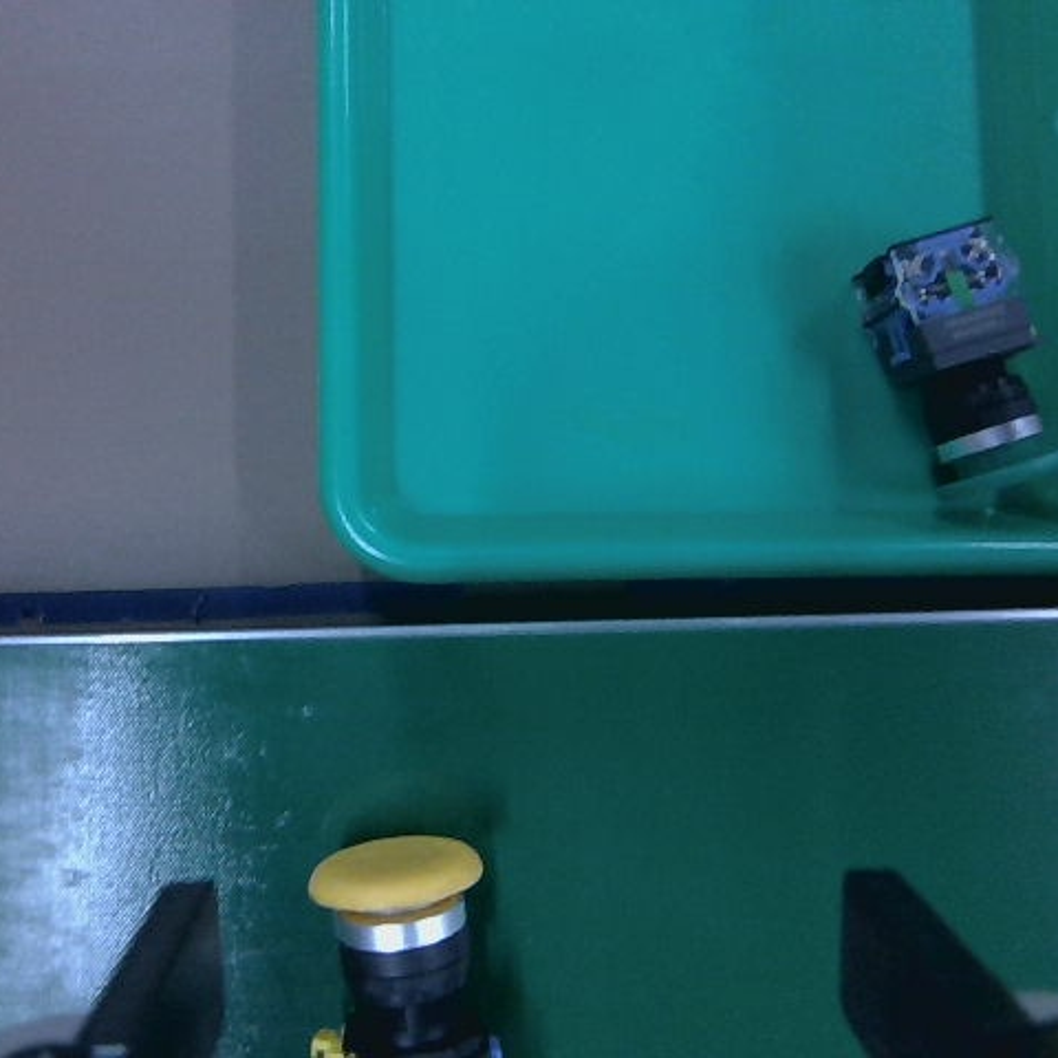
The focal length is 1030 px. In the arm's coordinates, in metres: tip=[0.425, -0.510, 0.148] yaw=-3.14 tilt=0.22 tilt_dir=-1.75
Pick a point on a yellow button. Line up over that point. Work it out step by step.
Yellow button: pixel (391, 876)
Going straight down, the gripper lands at: (485, 808)
Gap right in the picture ≈ -0.022 m
Gap up in the picture ≈ -0.012 m
Picture right, in the arm's axes = (cos(yaw), sin(yaw)) = (cos(-3.14), sin(-3.14)) = (-1.000, -0.002)
Picture up, in the arm's axes = (-sin(yaw), cos(yaw)) = (0.002, -1.000)
Move = gap right × picture right + gap up × picture up = -0.022 × (-1.000, -0.002) + (-0.012) × (0.002, -1.000) = (0.022, 0.012) m
Goal = tip + move = (0.425, -0.510) + (0.022, 0.012) = (0.447, -0.498) m
Distance to move = √(0.022² + 0.012²) = 0.025 m
Lined up before the move (within 0.02 m)? 0.025 ≥ 0.02, so no
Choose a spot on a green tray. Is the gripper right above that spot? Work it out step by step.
Green tray: pixel (602, 214)
Going straight down, the gripper lands at: (485, 808)
Gap right in the picture ≈ 0.045 m
Gap up in the picture ≈ 0.172 m
Picture right, in the arm's axes = (cos(yaw), sin(yaw)) = (cos(-3.14), sin(-3.14)) = (-1.000, -0.002)
Picture up, in the arm's axes = (-sin(yaw), cos(yaw)) = (0.002, -1.000)
Move = gap right × picture right + gap up × picture up = 0.045 × (-1.000, -0.002) + 0.172 × (0.002, -1.000) = (-0.045, -0.172) m
Goal = tip + move = (0.425, -0.510) + (-0.045, -0.172) = (0.380, -0.682) m
Distance to move = √((-0.045)² + (-0.172)²) = 0.178 m
Lined up (within 0.02 m)? 0.178 ≥ 0.02, so no
